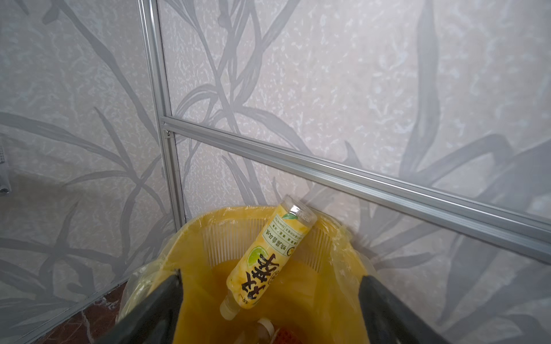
If the yellow-labelled bottle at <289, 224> moves right, does it get farther from the gripper? Return JSON.
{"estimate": true}

Should the gripper translate right or left in the image frame to increase separation from the yellow bin at <310, 302>? Return JSON.
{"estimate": "left"}

In the image, should the yellow bin at <310, 302> move up or down to reach the yellow-labelled bottle? Return JSON.
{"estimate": "up"}

